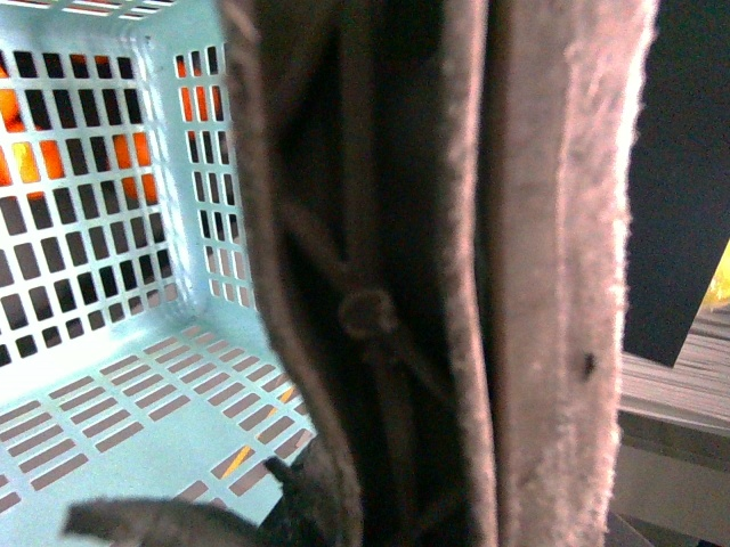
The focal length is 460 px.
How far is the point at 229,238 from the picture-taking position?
0.329 meters

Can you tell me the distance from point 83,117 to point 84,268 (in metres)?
0.095

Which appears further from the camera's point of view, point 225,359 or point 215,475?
point 225,359

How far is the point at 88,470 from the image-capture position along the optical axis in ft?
0.765

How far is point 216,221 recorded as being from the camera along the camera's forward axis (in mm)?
329

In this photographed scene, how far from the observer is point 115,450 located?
245 mm

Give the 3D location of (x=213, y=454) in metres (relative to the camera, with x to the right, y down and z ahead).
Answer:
(-0.081, 0.093, 0.243)

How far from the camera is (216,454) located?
0.243 m

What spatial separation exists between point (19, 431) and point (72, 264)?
0.335 feet

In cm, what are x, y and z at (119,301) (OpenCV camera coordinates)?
(-17.4, 1.5, 32.1)

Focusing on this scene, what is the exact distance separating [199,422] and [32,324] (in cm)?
12.2

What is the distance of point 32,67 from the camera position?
260 mm

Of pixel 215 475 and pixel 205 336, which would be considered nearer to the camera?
pixel 215 475

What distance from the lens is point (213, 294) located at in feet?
1.155

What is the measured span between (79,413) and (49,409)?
0.80 inches

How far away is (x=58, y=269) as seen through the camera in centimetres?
28.5

